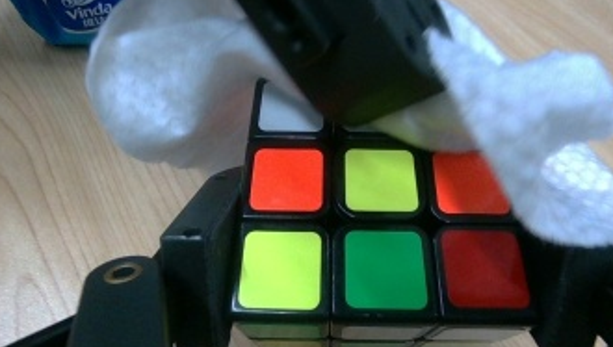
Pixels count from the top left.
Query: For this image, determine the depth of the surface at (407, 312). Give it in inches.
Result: 2.4
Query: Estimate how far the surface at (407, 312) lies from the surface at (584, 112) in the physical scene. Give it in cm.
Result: 4.4
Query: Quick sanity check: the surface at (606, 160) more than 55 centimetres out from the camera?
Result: No
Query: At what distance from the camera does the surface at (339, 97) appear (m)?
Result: 0.073
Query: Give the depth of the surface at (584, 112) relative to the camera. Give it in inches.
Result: 2.5
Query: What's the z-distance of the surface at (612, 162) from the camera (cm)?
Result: 22.4
